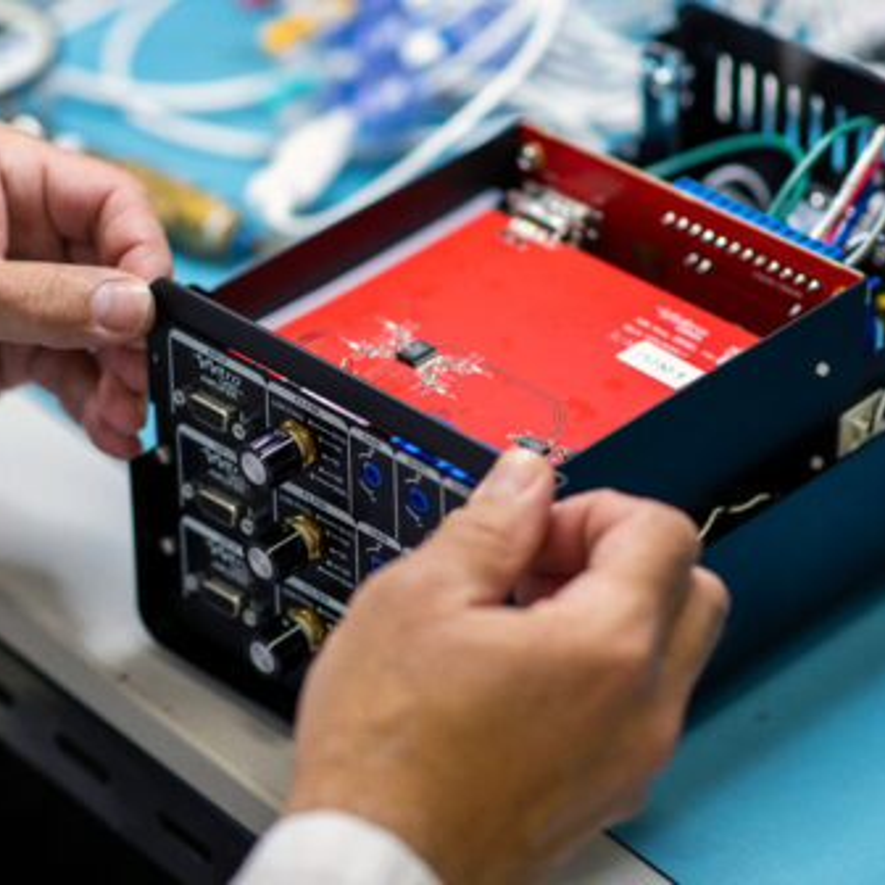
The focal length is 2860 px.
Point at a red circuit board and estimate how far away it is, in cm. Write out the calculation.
Location: (520, 335)
Edge pixels: (283, 325), (746, 346)
Apparent size = √((746 - 283)² + (346 - 325)²) = 463 px
Real size ≈ 14.9 cm
Distance from the camera = focal length × real size / apparent size = 2860 × 14.9 / 463 = 92.0 cm
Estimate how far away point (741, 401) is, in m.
0.884
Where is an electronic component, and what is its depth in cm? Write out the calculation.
Location: (549, 217)
Edge pixels: (509, 209), (599, 230)
Apparent size = √((599 - 509)² + (230 - 209)²) = 92 px
Real size ≈ 3.1 cm
Distance from the camera = focal length × real size / apparent size = 2860 × 3.1 / 92 = 96.4 cm
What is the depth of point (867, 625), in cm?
96.5
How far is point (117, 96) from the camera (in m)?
1.265
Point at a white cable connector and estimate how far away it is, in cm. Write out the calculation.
Location: (301, 167)
Edge pixels: (259, 214), (351, 111)
Apparent size = √((351 - 259)² + (214 - 111)²) = 138 px
Real size ≈ 5.7 cm
Distance from the camera = focal length × real size / apparent size = 2860 × 5.7 / 138 = 118.1 cm
